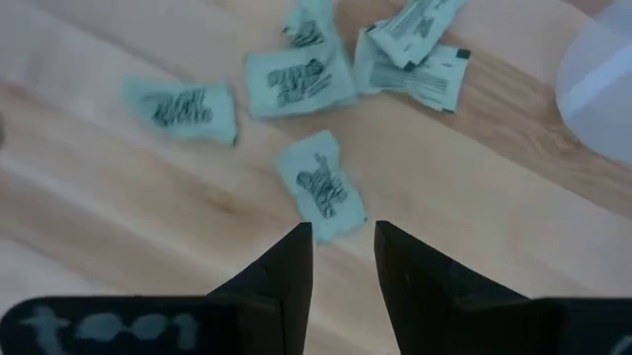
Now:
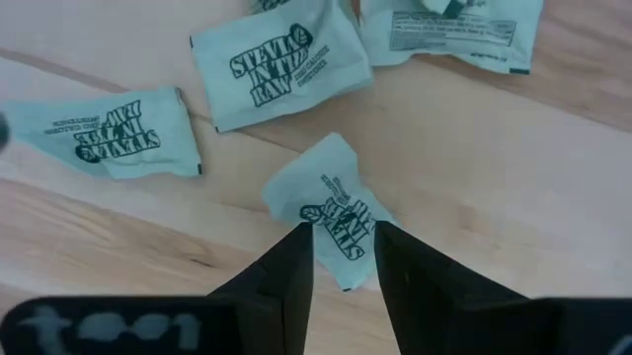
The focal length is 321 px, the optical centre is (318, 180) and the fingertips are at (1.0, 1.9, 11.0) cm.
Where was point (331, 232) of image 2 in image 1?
[315, 196]
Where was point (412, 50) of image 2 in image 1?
[382, 87]
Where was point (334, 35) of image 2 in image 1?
[336, 70]
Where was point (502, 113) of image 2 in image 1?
[435, 136]
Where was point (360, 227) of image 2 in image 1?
[335, 195]
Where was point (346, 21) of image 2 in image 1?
[344, 63]
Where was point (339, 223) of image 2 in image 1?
[321, 191]
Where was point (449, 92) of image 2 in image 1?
[403, 117]
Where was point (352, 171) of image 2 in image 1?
[334, 156]
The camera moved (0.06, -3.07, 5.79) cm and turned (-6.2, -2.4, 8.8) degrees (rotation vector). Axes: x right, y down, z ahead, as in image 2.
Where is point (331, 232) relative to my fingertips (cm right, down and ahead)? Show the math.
In image 1: (315, 196)
Lens distortion: small
Corrected for the turn = (315, 196) rotated by (6.2, 2.4, -8.8) degrees = (328, 161)
Parallax in y = 161 − 232 = -71 px
Pixels from centre = 161 − 180 = -19 px
Depth = (focal length × move down − pixels from centre × move ahead) ÷ parallax = (321 × (-3.07) − (-19) × 5.79) ÷ (-71) = (-985.47 − (-110.01)) ÷ (-71) = -875.46 ÷ (-71) = 12.3 cm
Right of the camera = (x − centre x) × depth ÷ focal length = (331 − 318) × 12.3 ÷ 321 = 0.5 cm
Down from the camera = (y − centre y) × depth ÷ focal length = (232 − 180) × 12.3 ÷ 321 = 2.0 cm
Offset = (right, down, depth) − fingertips = (0.5, 2.0, 12.3) − (1.0, 1.9, 11.0) = (-0.5, 0.1, 1.3) cm
Between the fingers? maybe
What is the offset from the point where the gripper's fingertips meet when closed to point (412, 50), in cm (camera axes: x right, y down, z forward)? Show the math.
In image 1: (382, 87)
Lens distortion: small
Corrected for the turn = (382, 87) rotated by (6.2, 2.4, -8.8) degrees = (380, 37)
Parallax in x = 380 − 412 = -32 px
Pixels from centre = 380 − 318 = 62 px
Depth = (focal length × move right − pixels from centre × move ahead) ÷ parallax = (321 × 0.06 − 62 × 5.79) ÷ (-32) = (19.26 − 358.98) ÷ (-32) = -339.72 ÷ (-32) = 10.6 cm
Right of the camera = (x − centre x) × depth ÷ focal length = (412 − 318) × 10.6 ÷ 321 = 3.1 cm
Down from the camera = (y − centre y) × depth ÷ focal length = (50 − 180) × 10.6 ÷ 321 = -4.3 cm
Offset = (right, down, depth) − fingertips = (3.1, -4.3, 10.6) − (1.0, 1.9, 11.0) = (2.1, -6.2, -0.4) cm
Between the fingers? no
